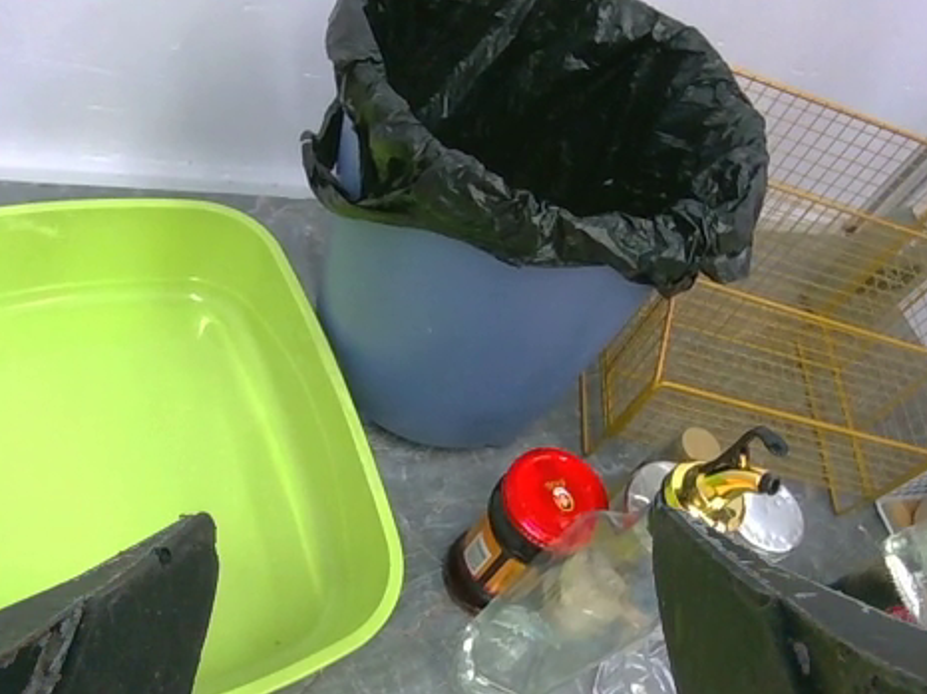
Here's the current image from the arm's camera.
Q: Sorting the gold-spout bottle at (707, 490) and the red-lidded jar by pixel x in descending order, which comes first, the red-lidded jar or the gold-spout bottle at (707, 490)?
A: the gold-spout bottle
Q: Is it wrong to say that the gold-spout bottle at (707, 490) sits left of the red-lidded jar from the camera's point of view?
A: yes
